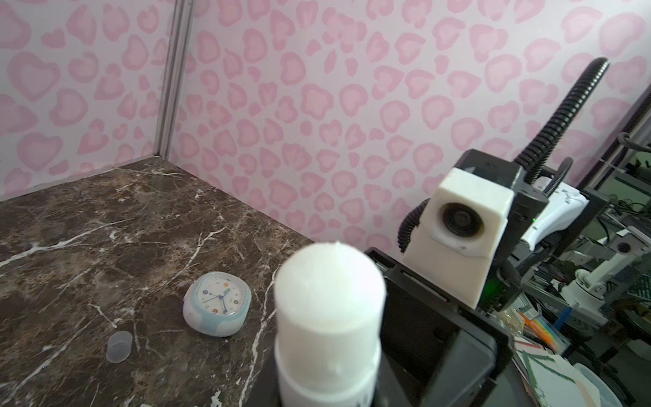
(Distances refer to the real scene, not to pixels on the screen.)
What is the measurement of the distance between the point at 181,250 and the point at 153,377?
0.23 meters

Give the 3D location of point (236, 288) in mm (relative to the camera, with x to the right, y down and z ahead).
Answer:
(-154, 137, 474)

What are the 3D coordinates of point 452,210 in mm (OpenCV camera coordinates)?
(65, 3, 141)

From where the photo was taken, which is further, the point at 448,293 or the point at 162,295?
the point at 162,295

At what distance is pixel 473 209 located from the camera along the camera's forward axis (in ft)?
0.43

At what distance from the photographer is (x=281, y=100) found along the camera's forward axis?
2.318 ft

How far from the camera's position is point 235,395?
0.38 meters

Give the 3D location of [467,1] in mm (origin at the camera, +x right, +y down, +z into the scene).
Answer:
(299, -398, 563)

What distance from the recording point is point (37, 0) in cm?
41.7

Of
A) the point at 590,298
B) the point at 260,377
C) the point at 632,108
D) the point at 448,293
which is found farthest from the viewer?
the point at 590,298

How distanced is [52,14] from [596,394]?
1320mm

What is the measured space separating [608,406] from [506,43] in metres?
0.81

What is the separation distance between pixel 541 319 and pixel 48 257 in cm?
123.2

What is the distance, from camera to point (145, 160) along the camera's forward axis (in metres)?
0.72

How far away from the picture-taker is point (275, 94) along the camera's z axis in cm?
70.5

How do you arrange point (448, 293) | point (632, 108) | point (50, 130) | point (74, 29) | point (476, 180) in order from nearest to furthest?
point (476, 180), point (448, 293), point (74, 29), point (50, 130), point (632, 108)

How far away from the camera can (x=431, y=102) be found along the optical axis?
64.1 centimetres

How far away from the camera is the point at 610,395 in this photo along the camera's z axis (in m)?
0.68

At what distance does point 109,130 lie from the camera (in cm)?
63.0

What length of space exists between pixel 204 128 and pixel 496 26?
0.75 m

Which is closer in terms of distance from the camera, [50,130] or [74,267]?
[74,267]

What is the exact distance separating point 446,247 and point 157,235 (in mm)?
551
